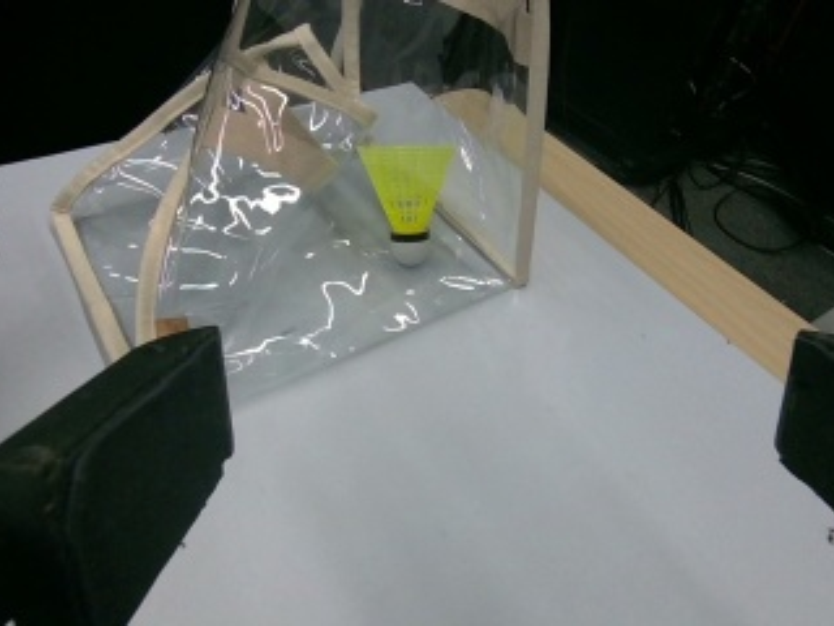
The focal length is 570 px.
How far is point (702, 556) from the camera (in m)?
0.275
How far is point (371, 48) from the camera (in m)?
0.413
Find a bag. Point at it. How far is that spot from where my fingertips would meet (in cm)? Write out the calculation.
Where the fingertips would meet: pixel (500, 345), depth ≈ 11.2 cm
Bag: pixel (303, 215), depth ≈ 42.0 cm
Ahead = object depth - fingertip depth = 42.0 - 11.2 = 30.8 cm
Right of the fingertips ≈ -12.1 cm
Down from the fingertips ≈ -7.8 cm
Straight-line distance = √(ahead² + right² + down²) = √(30.8² + (-12.1)² + (-7.8)²) = 34.0 cm
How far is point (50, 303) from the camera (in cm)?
33.9
